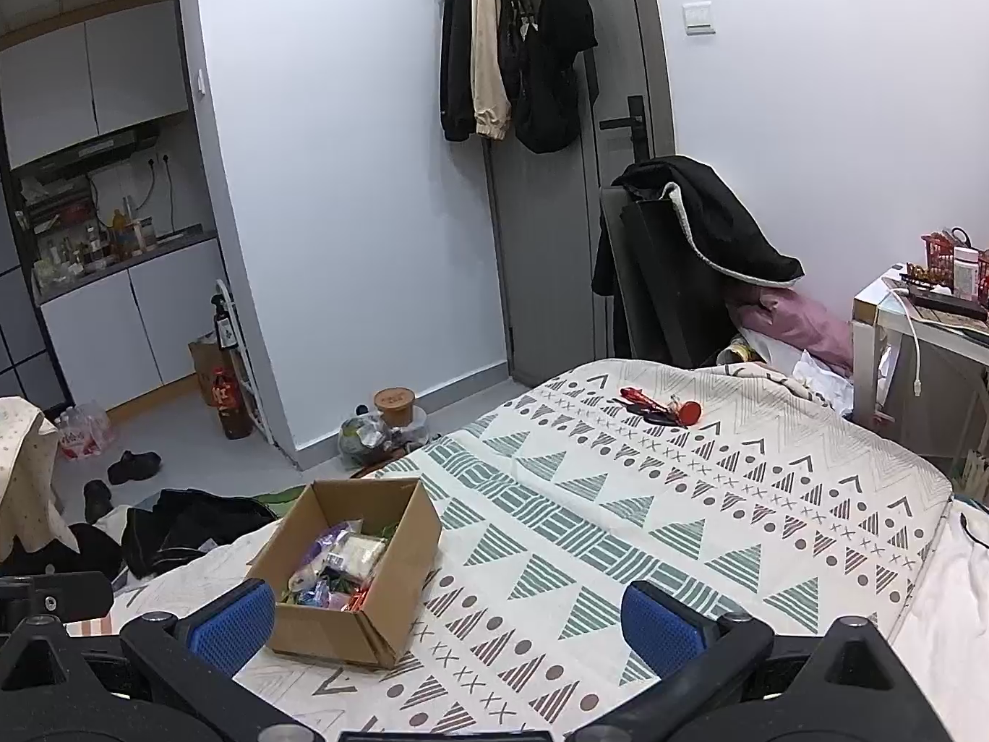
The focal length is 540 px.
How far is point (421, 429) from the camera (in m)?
1.774
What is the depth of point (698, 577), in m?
0.520
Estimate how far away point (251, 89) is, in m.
1.192
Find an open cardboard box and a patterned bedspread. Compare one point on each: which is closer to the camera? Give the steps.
Open cardboard box: pixel (392, 599), depth ≈ 50.2 cm
Patterned bedspread: pixel (684, 526), depth ≈ 59.2 cm
Compare the depths: 50.2 < 59.2
Closer: open cardboard box
